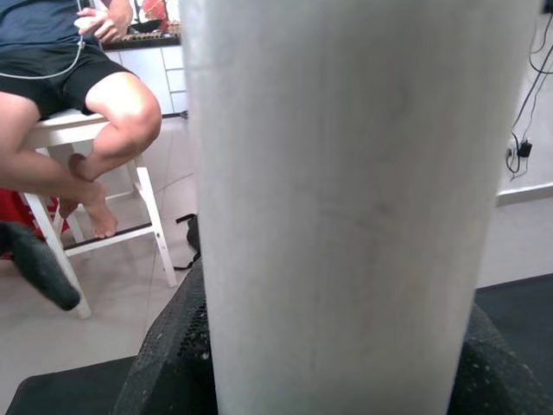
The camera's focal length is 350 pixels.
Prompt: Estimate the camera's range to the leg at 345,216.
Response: By my estimate, the leg at 345,216 is 4.7 centimetres from the camera.

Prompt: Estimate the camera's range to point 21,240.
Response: By my estimate, point 21,240 is 22.9 centimetres from the camera.

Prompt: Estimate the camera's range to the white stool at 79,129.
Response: By my estimate, the white stool at 79,129 is 92.1 centimetres from the camera.

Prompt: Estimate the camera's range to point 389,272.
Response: By my estimate, point 389,272 is 5.0 centimetres from the camera.

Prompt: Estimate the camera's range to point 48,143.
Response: By my estimate, point 48,143 is 89.9 centimetres from the camera.

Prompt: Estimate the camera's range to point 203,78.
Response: By my estimate, point 203,78 is 4.8 centimetres from the camera.

